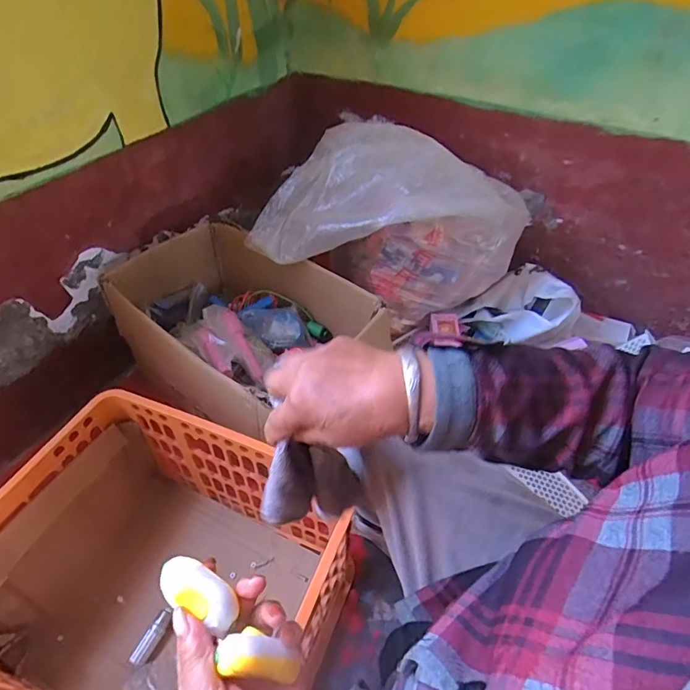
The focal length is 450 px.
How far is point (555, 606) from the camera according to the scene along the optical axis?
0.806 ft

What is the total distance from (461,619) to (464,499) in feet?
0.526

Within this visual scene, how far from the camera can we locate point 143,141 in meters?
1.033

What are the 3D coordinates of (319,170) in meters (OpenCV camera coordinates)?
(-0.055, -0.381, 0.992)

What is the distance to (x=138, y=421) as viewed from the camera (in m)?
0.793

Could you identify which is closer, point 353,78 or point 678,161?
point 678,161

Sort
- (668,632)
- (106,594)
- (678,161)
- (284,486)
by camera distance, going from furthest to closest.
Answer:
(678,161) > (106,594) > (284,486) > (668,632)

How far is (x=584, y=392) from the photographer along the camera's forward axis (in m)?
0.319

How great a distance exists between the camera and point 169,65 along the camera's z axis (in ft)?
3.442

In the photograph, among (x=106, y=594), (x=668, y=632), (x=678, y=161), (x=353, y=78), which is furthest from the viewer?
(x=353, y=78)

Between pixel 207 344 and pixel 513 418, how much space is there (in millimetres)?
721

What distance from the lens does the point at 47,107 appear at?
0.848 m

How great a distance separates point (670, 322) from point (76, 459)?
4.533 feet

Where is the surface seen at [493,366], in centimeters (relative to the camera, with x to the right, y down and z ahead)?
(10.5, 1.6, 32.1)

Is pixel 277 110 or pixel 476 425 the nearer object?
pixel 476 425

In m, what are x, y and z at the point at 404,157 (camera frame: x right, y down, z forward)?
(0.127, -0.401, 0.973)

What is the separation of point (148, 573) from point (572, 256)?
3.953 ft

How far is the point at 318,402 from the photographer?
309 millimetres

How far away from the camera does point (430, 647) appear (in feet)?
0.920

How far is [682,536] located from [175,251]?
3.697 feet

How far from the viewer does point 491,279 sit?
103.3 cm

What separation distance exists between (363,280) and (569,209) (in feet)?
1.759

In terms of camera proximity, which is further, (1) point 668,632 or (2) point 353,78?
(2) point 353,78
